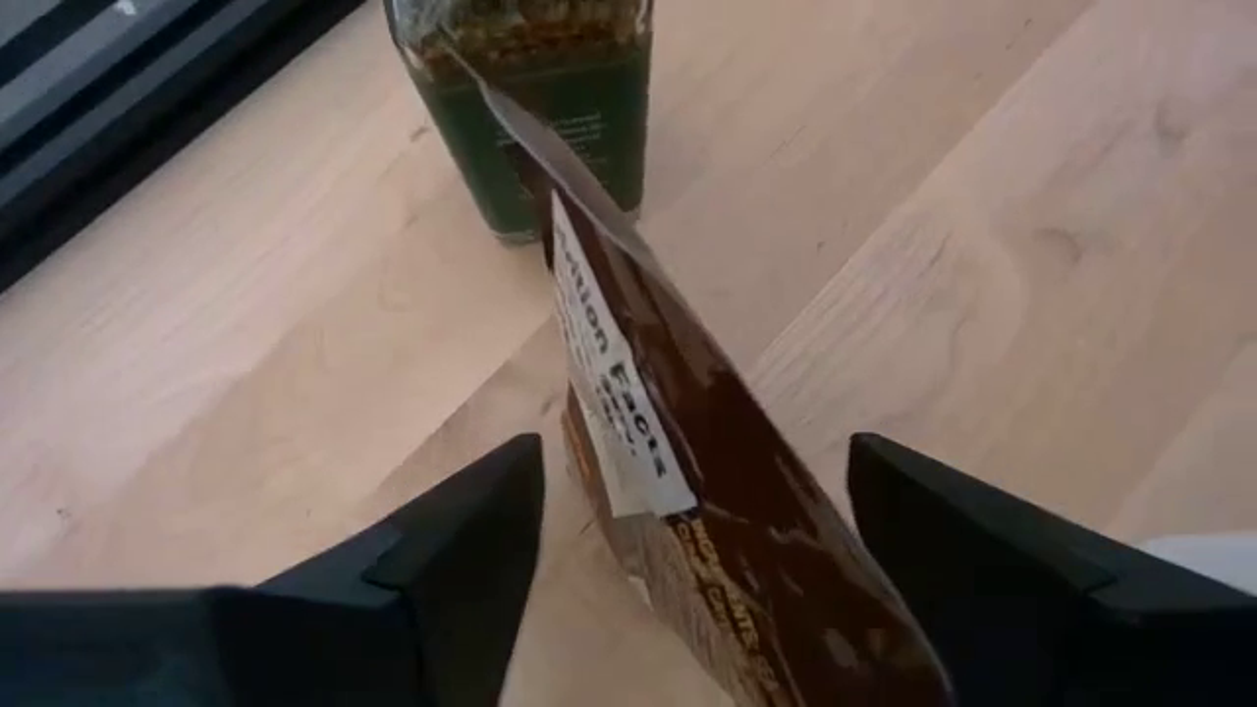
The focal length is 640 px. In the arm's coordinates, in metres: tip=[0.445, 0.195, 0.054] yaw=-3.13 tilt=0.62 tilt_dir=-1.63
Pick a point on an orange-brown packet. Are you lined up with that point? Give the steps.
Orange-brown packet: at (690, 491)
Spot straight below the gripper: (692, 470)
Offset right in the image ≈ -0.008 m
Offset up in the image ≈ -0.007 m
Image right, in the arm's axes = (cos(yaw), sin(yaw)) = (cos(-3.13), sin(-3.13)) = (-1.000, -0.012)
Image up, in the arm's axes = (-sin(yaw), cos(yaw)) = (0.012, -1.000)
Move = offset right × image right + offset up × image up = -0.008 × (-1.000, -0.012) + (-0.007) × (0.012, -1.000) = (0.008, 0.007) m
Goal = tip + move = (0.445, 0.195) + (0.008, 0.007) = (0.453, 0.202) m
Distance to move = √(0.008² + 0.007²) = 0.011 m
Lined up (within 0.02 m)? 0.011 < 0.02, so yes
